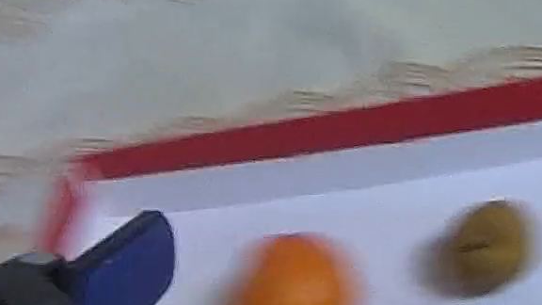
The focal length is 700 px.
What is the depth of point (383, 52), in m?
0.341
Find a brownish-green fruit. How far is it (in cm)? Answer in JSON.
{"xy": [482, 247], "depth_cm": 20.8}
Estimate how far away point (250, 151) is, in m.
0.263
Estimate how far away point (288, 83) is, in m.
0.336
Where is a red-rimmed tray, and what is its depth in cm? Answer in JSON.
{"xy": [447, 105], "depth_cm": 25.5}
